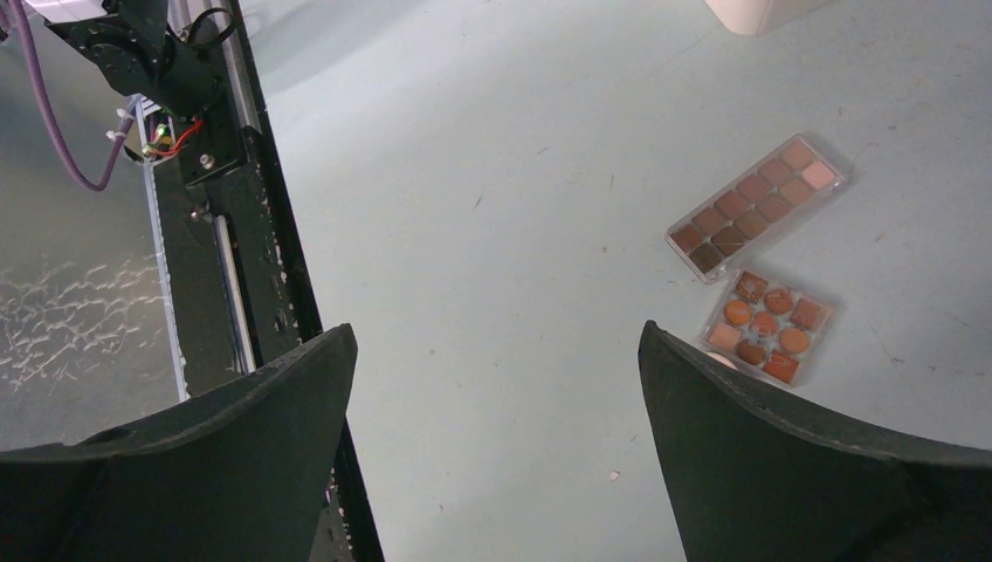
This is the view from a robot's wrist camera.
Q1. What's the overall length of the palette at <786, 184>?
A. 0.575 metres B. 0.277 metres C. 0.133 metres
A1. C. 0.133 metres

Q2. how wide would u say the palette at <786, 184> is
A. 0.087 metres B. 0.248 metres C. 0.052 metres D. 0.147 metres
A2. C. 0.052 metres

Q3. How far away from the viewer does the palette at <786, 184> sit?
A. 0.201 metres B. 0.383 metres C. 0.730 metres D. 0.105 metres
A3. B. 0.383 metres

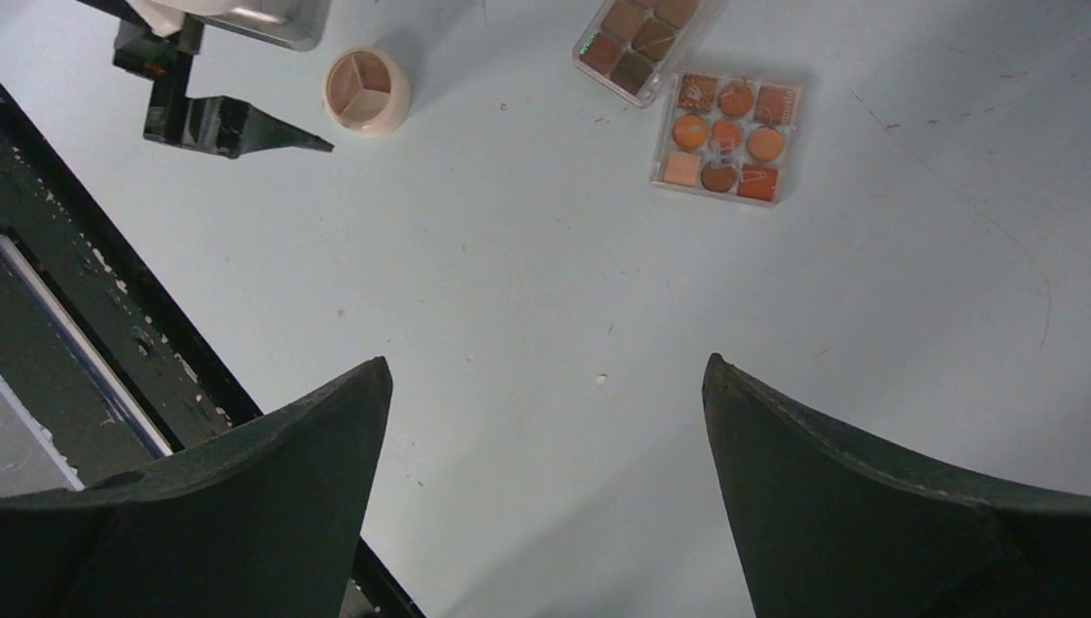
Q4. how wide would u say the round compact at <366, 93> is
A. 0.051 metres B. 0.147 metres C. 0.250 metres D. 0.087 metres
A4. A. 0.051 metres

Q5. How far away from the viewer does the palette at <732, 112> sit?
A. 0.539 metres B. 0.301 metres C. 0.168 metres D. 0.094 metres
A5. B. 0.301 metres

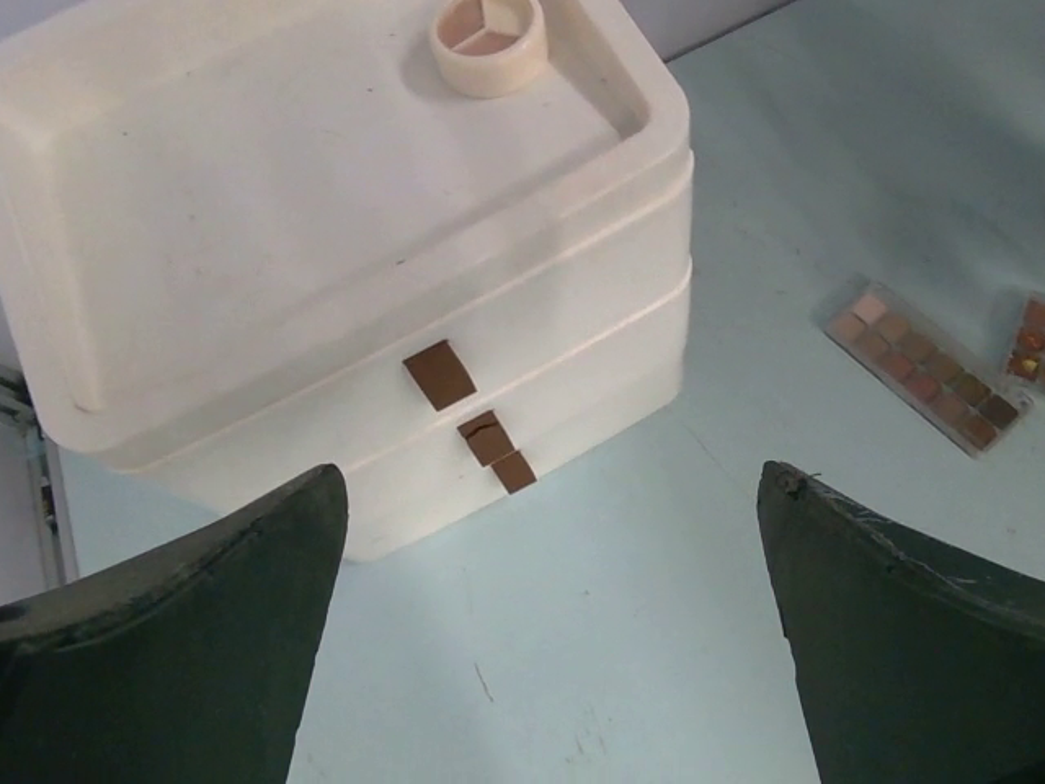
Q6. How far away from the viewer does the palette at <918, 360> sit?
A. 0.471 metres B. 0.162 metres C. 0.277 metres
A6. A. 0.471 metres

